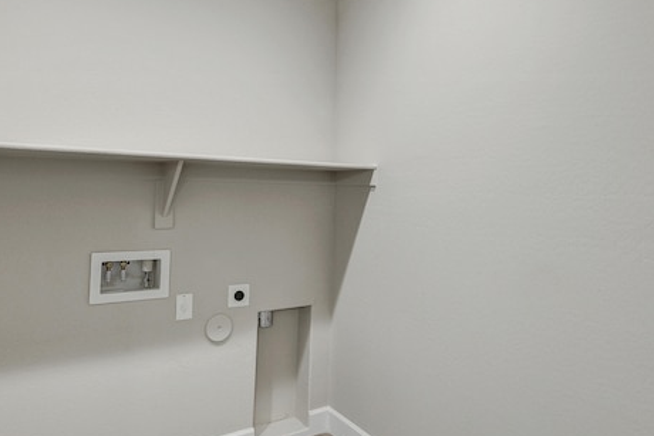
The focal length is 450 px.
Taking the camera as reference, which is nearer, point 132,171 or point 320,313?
point 132,171

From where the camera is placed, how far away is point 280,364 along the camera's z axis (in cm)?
238

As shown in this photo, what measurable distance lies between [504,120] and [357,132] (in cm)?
82

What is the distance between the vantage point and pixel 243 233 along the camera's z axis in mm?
2101

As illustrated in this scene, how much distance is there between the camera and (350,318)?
2.26 meters

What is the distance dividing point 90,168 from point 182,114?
43 centimetres

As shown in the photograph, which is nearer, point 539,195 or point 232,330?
point 539,195

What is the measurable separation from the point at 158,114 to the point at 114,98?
6.9 inches

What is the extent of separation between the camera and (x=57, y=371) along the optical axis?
5.69 ft

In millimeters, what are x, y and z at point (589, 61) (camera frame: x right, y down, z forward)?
(739, -442, 1250)

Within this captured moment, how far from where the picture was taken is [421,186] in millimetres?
1819

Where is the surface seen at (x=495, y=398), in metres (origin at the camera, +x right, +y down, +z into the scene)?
(0.57, 0.61, 1.57)

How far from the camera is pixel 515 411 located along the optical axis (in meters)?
1.50

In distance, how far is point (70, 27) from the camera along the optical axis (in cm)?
168

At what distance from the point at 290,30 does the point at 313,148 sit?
1.93 feet

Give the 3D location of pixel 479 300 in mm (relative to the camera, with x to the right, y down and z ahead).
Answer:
(537, 287, 1609)

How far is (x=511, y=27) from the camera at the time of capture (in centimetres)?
146

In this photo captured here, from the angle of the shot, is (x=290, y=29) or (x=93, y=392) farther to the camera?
(x=290, y=29)

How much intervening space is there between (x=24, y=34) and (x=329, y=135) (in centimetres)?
134

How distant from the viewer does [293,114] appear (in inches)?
86.9

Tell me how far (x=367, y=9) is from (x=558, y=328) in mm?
1589

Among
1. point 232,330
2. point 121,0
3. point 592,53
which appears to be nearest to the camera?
point 592,53

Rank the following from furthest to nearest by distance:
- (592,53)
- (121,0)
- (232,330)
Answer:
(232,330) → (121,0) → (592,53)
